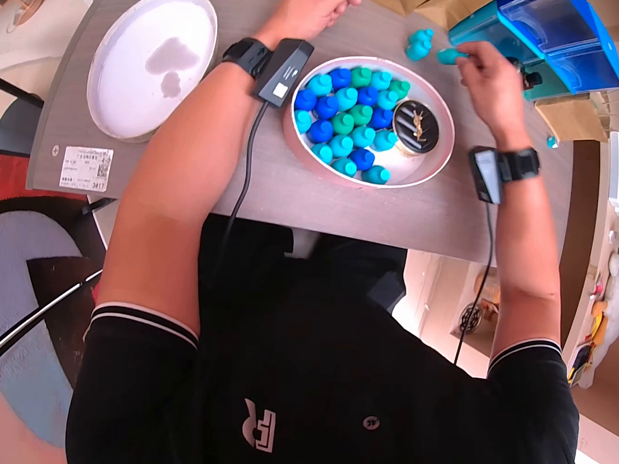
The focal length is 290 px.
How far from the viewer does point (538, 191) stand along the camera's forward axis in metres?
0.26

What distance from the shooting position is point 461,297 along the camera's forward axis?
1.03 m

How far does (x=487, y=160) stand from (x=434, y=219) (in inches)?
5.19

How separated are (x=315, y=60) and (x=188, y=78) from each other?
0.504ft

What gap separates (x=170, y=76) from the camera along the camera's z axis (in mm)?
269

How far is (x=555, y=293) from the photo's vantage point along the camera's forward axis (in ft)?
0.82

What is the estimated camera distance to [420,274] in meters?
1.16

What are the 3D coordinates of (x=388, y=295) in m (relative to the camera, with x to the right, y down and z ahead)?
(0.143, 0.115, 0.497)

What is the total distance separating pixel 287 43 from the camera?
0.734 ft

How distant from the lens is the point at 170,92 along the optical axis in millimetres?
272

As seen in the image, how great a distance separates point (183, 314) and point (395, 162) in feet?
1.01

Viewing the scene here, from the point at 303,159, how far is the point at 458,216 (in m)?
0.25

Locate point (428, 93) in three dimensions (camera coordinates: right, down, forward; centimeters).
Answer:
(14.7, -18.1, 31.1)

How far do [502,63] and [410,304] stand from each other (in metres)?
1.10

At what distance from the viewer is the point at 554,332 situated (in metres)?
0.22

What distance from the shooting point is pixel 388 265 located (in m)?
0.51

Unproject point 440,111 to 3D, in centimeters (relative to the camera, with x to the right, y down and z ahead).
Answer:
(16.5, -16.0, 31.8)

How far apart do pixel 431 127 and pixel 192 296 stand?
0.34 meters

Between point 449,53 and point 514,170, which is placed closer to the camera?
point 514,170
